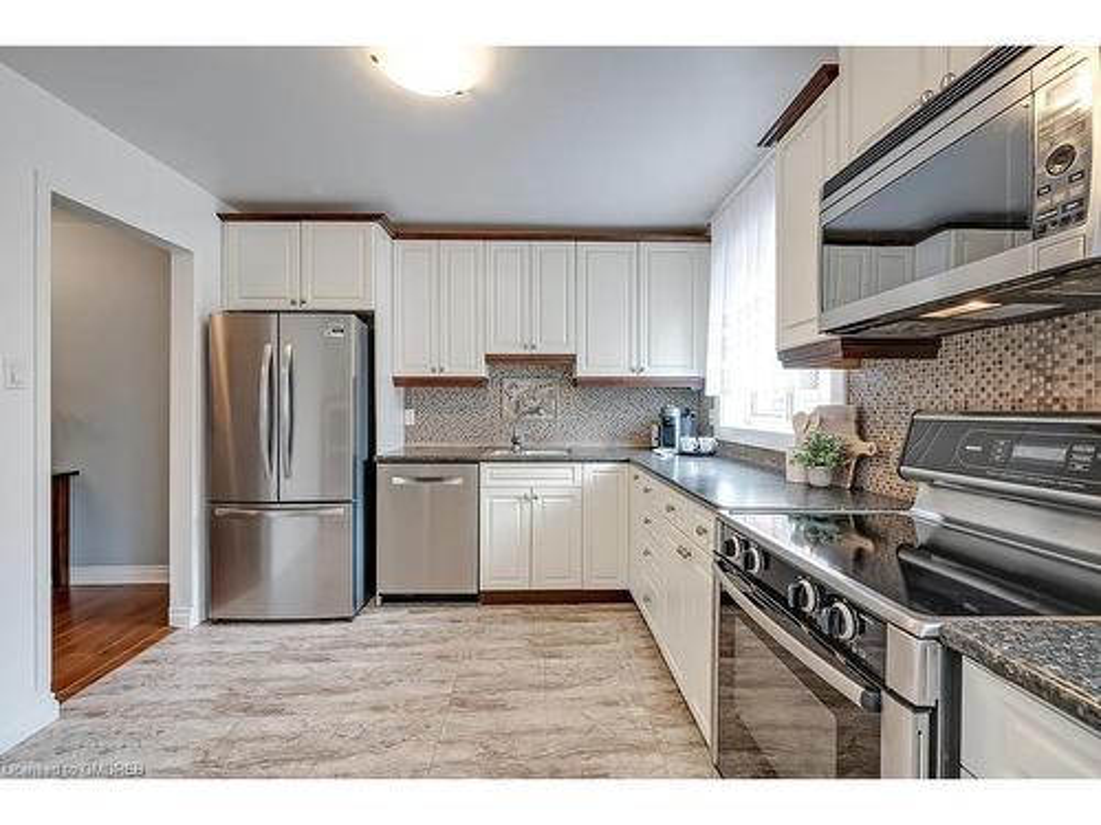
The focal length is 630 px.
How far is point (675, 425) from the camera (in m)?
4.195
